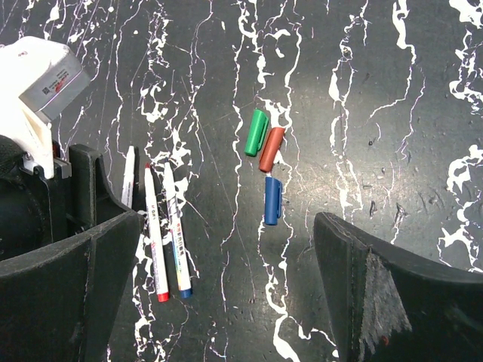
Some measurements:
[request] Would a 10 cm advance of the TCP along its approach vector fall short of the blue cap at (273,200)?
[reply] nope
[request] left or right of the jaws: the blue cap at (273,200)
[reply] right
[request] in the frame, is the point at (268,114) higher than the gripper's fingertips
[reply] yep
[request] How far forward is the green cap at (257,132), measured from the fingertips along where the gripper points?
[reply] 13 cm
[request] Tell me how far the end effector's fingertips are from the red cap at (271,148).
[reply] 13 cm
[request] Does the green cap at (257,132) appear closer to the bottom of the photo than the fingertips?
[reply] nope
